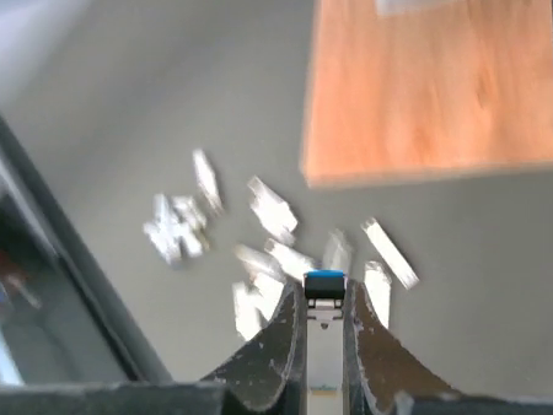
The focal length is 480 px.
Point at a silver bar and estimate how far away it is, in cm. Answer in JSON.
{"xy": [396, 260], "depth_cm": 40.5}
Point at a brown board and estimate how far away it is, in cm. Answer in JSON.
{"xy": [439, 91], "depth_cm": 42.1}
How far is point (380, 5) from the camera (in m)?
0.47
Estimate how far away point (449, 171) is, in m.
0.41
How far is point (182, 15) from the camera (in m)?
0.58
